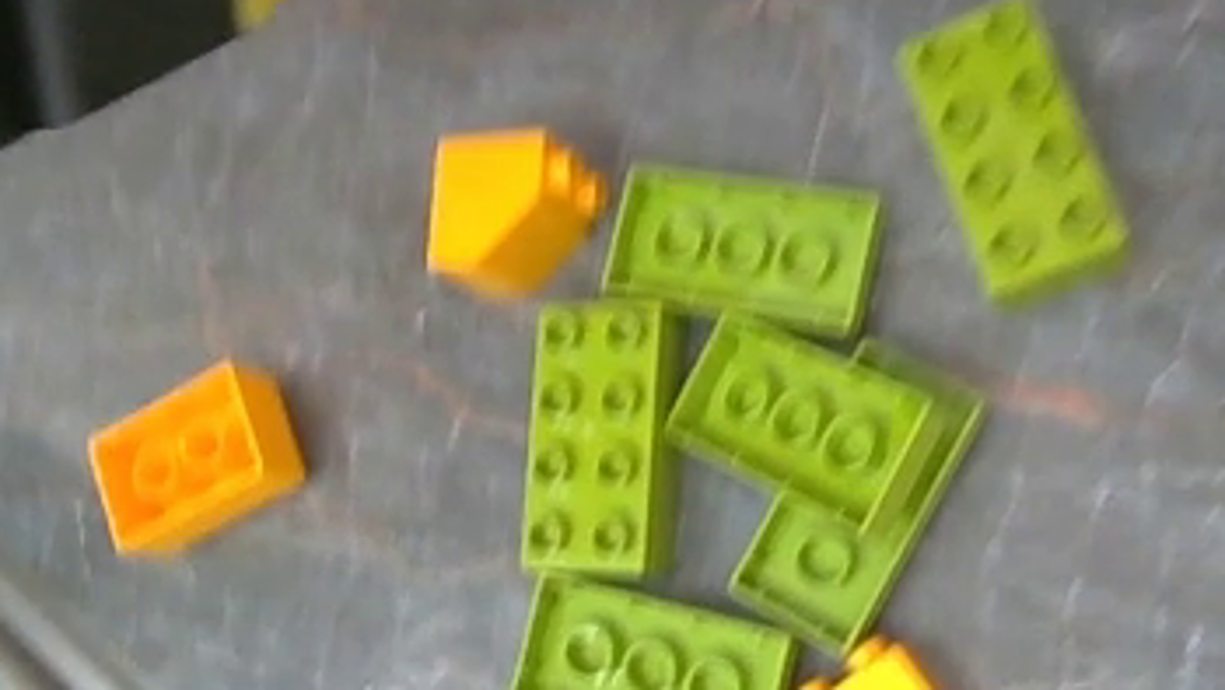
Prompt: Which way should I push the green brick at (1023, 173) to get it farther from the lime green lego at (775, 250): right or left, from the camera's view?
A) right B) left
Response: A

Prompt: Which way, left or right in the camera's view, would the lime green lego at (775, 250) move if kicked on the side turned away from the green brick at (1023, 173)?
A) left B) right
Response: B

